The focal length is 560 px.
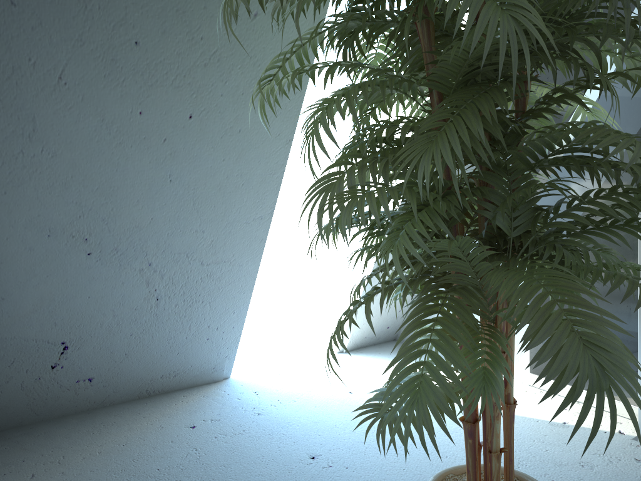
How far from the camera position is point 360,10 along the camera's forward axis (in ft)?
4.07

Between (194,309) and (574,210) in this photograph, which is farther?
(194,309)

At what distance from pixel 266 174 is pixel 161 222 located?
44cm

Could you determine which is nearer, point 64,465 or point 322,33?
point 322,33

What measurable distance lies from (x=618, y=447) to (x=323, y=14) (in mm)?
1819

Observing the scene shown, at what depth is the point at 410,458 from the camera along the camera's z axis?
1.98m

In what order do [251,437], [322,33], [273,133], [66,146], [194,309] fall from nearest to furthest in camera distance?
[322,33]
[66,146]
[273,133]
[251,437]
[194,309]

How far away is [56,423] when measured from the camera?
246cm

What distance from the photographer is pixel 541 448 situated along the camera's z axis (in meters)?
2.01

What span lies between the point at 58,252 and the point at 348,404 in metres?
1.37

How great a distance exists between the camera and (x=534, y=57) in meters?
1.08

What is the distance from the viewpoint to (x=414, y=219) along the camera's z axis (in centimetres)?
106

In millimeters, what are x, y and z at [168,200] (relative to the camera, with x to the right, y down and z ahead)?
(-551, -144, 2015)

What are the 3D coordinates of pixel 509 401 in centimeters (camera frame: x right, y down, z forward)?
(42, 36, 124)

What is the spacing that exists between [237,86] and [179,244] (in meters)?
0.68

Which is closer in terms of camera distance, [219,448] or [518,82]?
[518,82]

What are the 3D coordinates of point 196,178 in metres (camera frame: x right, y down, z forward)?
(-0.45, -0.22, 2.00)

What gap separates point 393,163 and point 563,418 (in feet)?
5.59

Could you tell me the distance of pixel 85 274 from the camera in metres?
2.06

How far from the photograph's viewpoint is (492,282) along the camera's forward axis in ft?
3.15

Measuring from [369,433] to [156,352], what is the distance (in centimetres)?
103

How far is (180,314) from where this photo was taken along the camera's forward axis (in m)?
2.44

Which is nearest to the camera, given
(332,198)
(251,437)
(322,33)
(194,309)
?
(332,198)
